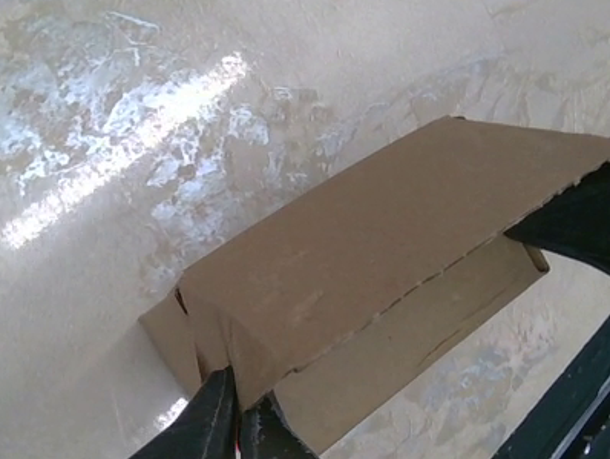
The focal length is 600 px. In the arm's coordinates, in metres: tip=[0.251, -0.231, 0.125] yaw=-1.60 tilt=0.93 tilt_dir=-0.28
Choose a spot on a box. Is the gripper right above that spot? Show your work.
Box: pixel (370, 258)
Where the gripper would land: (167, 355)
Error right in the image ≈ 0.024 m
Error up in the image ≈ 0.030 m
Image right, in the arm's axes = (cos(yaw), sin(yaw)) = (cos(-1.60), sin(-1.60)) = (-0.029, -1.000)
Image up, in the arm's axes = (-sin(yaw), cos(yaw)) = (1.000, -0.029)
Move = error right × image right + error up × image up = 0.024 × (-0.029, -1.000) + 0.030 × (1.000, -0.029) = (0.029, -0.025) m
New position = tip + move = (0.251, -0.231) + (0.029, -0.025) = (0.280, -0.256) m
Distance to move = √(0.029² + (-0.025)²) = 0.038 m
Lined up (within 0.02 m)? 0.038 ≥ 0.02, so no
